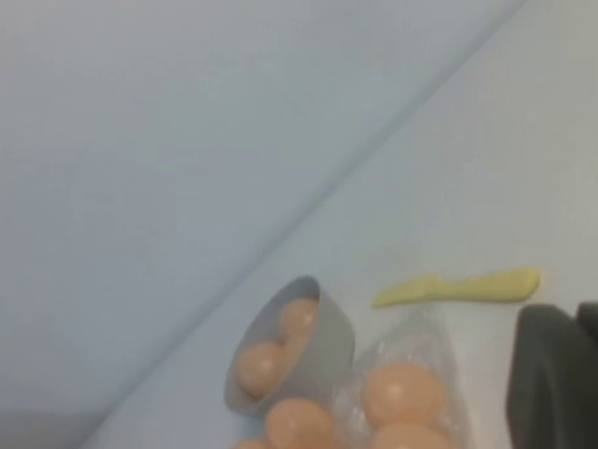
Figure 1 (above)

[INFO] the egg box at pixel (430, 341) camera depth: 504 mm
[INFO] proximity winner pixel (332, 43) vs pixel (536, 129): Pixel (536, 129)
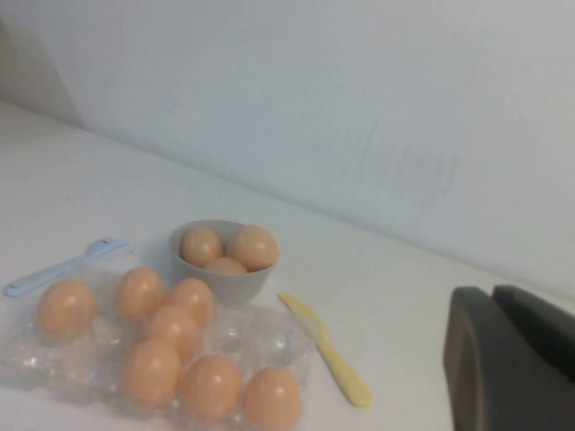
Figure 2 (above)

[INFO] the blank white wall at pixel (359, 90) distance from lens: 746 mm
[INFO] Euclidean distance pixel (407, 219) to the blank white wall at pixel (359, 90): 197 mm
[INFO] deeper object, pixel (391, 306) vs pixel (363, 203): Pixel (363, 203)
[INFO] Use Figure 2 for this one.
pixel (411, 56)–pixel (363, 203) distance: 218 mm
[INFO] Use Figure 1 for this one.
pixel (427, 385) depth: 413 mm
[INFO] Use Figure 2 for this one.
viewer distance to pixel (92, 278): 549 mm
